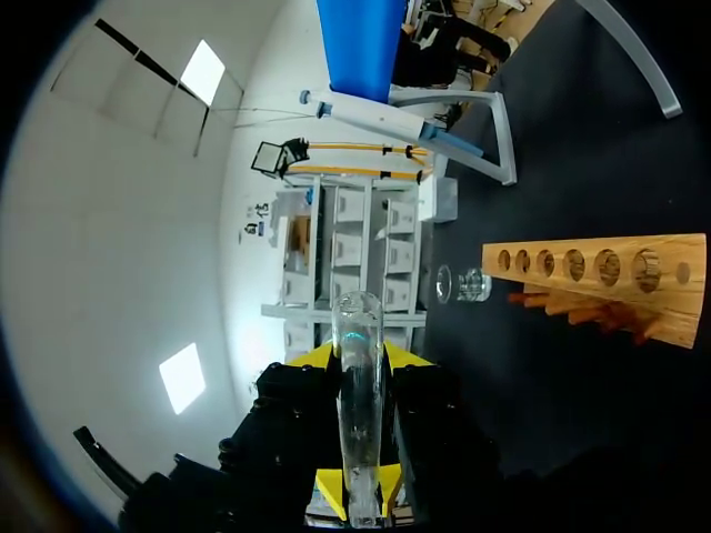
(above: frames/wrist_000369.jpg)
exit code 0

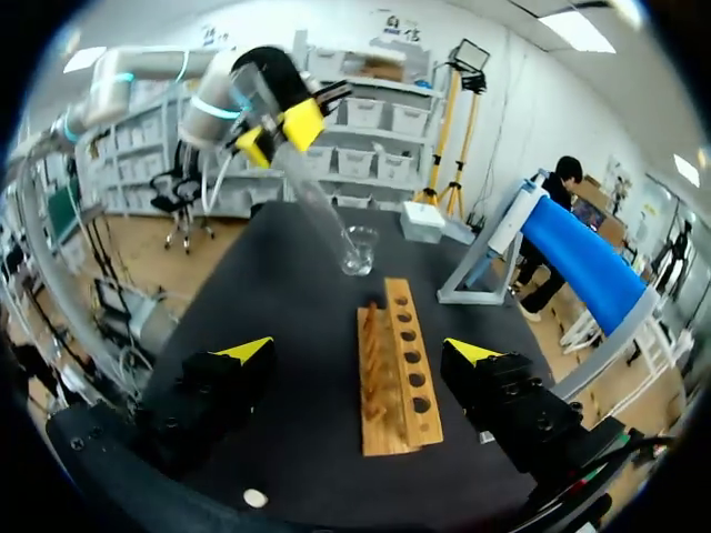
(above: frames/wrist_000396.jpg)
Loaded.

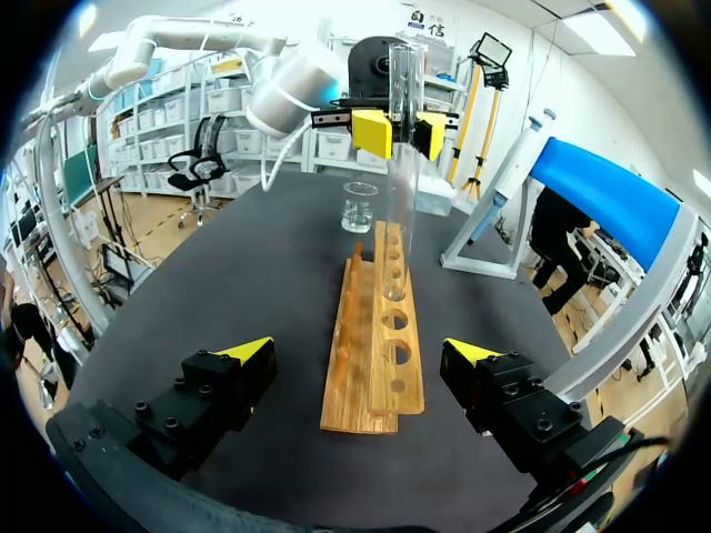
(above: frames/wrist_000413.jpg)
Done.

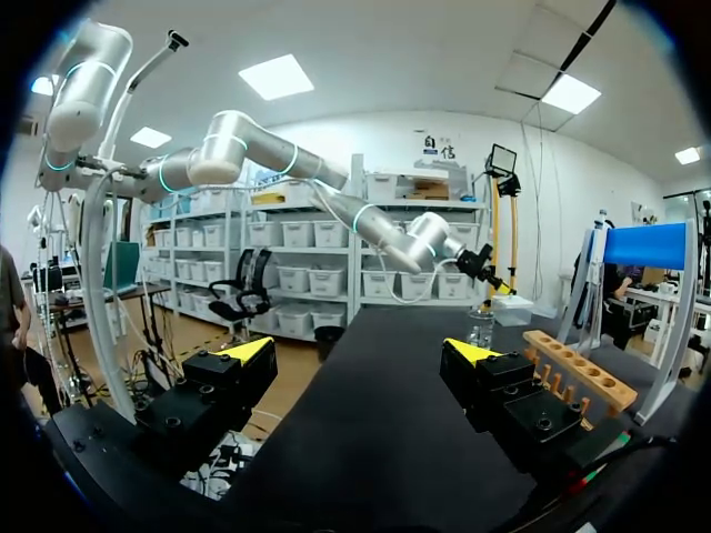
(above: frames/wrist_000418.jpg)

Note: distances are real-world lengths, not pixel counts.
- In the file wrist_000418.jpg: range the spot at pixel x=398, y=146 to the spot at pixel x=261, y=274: 1.9 meters.
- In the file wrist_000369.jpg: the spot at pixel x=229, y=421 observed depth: 2.3 meters.
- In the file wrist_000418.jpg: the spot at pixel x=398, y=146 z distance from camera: 2.4 meters.
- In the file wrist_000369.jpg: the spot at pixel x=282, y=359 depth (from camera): 2.5 meters.
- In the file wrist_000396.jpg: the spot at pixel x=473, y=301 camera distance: 0.4 meters.
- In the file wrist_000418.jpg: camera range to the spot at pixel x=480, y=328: 0.4 meters.
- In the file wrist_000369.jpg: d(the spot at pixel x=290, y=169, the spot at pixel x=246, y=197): 0.9 meters.
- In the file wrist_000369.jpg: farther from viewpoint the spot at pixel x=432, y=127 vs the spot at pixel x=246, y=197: The spot at pixel x=246, y=197.
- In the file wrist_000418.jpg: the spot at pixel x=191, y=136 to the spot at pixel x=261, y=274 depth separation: 0.7 meters.
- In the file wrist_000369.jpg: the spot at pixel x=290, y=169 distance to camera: 1.7 meters.
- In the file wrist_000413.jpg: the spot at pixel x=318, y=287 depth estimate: 0.3 meters.
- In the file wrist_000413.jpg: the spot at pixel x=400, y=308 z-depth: 0.2 meters.
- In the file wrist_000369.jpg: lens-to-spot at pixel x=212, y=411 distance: 2.0 meters.
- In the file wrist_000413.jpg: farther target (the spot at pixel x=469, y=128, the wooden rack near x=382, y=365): The spot at pixel x=469, y=128.
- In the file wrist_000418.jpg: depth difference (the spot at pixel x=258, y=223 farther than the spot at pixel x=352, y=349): 1.6 meters.
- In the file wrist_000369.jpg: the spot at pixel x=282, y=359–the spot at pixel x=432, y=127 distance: 2.8 meters.
